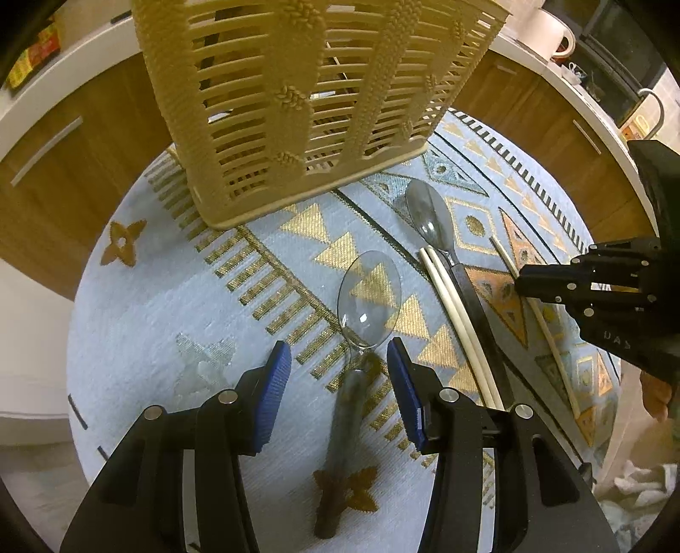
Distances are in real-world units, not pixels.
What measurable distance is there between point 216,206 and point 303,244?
0.054 m

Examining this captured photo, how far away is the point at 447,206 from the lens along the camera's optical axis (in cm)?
18.0

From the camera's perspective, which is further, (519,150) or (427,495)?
(519,150)

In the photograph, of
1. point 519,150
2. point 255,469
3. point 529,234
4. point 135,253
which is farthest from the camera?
point 519,150

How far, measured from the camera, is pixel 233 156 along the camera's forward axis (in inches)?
3.96

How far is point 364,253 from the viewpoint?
155mm

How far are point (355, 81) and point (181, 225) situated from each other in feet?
0.421

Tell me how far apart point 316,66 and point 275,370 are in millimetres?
120

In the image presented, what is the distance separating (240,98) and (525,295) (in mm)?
213

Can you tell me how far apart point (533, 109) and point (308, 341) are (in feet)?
3.438

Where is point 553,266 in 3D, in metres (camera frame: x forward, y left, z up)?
(0.146, -0.157, 0.012)

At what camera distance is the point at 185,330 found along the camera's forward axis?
4.83 inches

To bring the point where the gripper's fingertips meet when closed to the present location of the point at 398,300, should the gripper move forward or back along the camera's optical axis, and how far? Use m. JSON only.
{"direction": "forward", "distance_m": 0.019}

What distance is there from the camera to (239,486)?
0.048 metres

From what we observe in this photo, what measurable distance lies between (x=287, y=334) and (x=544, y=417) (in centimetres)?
21.1

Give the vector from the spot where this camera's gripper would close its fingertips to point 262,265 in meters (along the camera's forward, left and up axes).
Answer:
(0.011, 0.043, 0.045)

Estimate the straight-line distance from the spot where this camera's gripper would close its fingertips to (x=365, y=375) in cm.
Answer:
2.0

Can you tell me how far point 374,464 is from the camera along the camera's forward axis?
11.8 centimetres

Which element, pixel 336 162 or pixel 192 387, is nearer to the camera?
pixel 192 387

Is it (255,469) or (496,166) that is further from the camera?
(496,166)

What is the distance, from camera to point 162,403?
0.107m

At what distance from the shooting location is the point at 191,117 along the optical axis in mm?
69

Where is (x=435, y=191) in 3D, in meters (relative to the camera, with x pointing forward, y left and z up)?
(0.180, -0.072, 0.069)

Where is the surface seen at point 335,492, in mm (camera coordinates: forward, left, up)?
(109, 2, -114)

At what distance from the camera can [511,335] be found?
6.19 inches

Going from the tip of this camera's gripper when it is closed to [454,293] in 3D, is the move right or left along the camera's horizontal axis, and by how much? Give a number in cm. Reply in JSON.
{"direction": "right", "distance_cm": 7.2}

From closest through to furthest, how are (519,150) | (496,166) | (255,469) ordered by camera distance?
(255,469), (496,166), (519,150)
